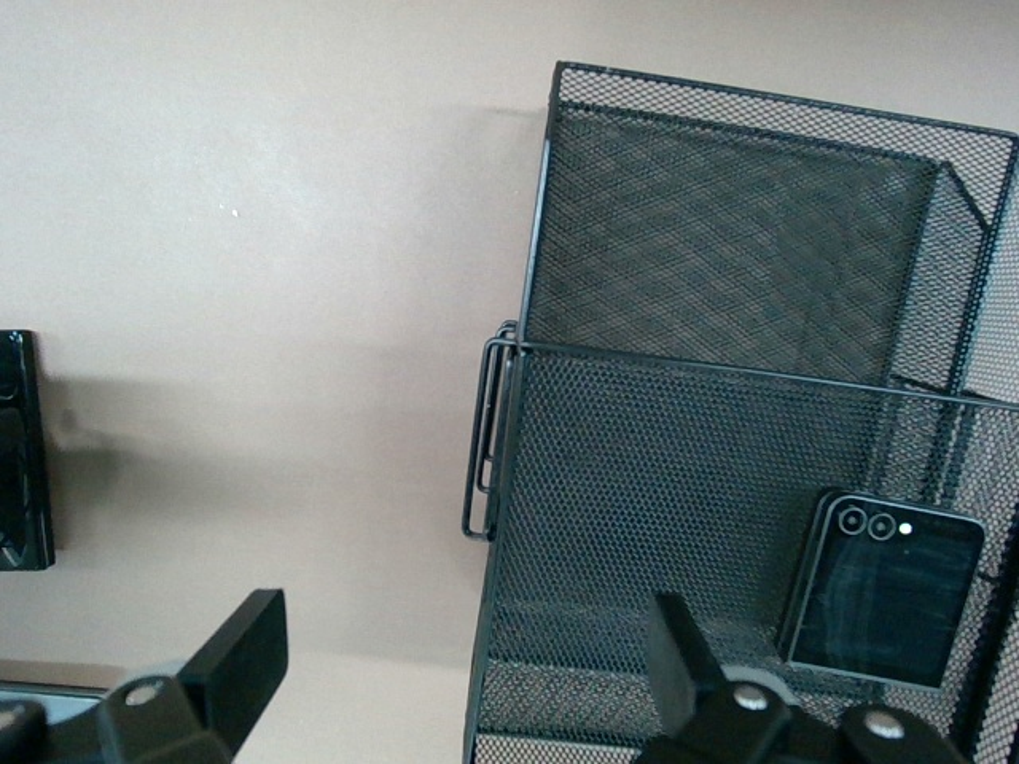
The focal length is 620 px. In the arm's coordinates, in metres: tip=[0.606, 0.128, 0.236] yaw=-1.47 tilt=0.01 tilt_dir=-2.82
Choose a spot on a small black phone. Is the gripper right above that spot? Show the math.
Small black phone: pixel (886, 573)
Where the gripper would land: (485, 493)
Error right in the image ~ 0.174 m
Error up in the image ~ -0.037 m
Image right, in the arm's axes = (cos(yaw), sin(yaw)) = (cos(-1.47), sin(-1.47)) = (0.101, -0.995)
Image up, in the arm's axes = (-sin(yaw), cos(yaw)) = (0.995, 0.101)
Move = error right * image right + error up * image up = 0.174 * (0.101, -0.995) + (-0.037) * (0.995, 0.101) = (-0.019, -0.177) m
Goal = tip + move = (0.606, 0.128) + (-0.019, -0.177) = (0.587, -0.049) m
Length of the move = sqrt((-0.019)**2 + (-0.177)**2) = 0.178 m
Lined up (within 0.02 m)? 0.178 >= 0.02, so no
